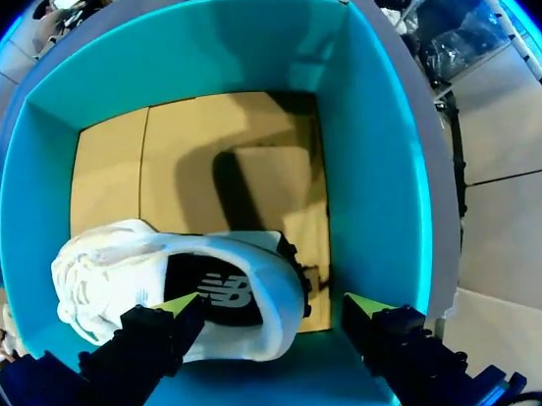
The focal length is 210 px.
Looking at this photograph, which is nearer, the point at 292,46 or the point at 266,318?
the point at 266,318

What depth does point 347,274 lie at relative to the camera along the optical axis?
0.544 feet

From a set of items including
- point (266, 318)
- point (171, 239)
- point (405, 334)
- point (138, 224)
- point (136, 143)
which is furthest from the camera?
point (136, 143)

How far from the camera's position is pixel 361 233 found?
142 millimetres

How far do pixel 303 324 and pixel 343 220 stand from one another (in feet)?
0.399

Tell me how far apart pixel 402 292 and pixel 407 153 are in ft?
0.244

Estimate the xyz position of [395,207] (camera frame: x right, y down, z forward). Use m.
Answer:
(0.069, 0.001, 0.101)

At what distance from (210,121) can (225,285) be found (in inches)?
7.02

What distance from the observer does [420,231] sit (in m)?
0.079

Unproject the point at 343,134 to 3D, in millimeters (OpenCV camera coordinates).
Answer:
(62, -60, 166)

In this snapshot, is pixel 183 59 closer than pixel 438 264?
Yes

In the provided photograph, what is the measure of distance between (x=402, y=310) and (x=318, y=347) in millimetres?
131

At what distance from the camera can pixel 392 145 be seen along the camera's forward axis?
99mm

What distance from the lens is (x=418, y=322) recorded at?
57 millimetres

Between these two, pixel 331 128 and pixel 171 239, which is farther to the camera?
pixel 331 128

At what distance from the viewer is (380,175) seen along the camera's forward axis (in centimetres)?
11.5

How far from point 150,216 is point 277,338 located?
19.2 cm

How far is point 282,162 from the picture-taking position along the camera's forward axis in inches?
8.59

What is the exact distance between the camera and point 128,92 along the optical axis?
18.0 centimetres

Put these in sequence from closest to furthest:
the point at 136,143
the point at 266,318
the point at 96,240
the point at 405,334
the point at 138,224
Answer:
the point at 405,334 → the point at 266,318 → the point at 96,240 → the point at 138,224 → the point at 136,143

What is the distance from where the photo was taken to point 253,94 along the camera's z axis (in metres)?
0.228

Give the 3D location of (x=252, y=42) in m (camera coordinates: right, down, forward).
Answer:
(-0.017, -0.147, 0.147)

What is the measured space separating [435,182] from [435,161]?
0.035 metres
